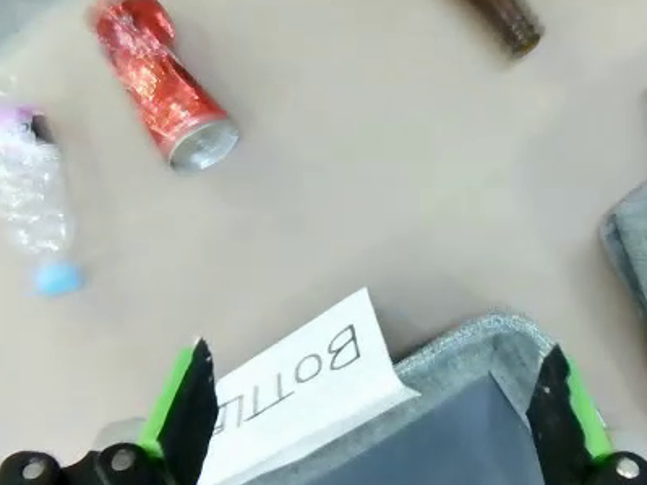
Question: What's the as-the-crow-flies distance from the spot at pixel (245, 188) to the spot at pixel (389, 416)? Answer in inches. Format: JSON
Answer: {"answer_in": 7.0}

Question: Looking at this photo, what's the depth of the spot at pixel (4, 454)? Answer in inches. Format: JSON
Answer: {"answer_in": 16.9}

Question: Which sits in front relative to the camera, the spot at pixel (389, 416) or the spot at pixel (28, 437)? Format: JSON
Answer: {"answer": "spot at pixel (389, 416)"}

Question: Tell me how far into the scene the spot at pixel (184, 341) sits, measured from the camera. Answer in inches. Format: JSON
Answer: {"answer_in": 15.8}

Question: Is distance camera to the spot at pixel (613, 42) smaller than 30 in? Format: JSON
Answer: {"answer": true}

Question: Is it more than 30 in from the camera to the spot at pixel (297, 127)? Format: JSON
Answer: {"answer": false}

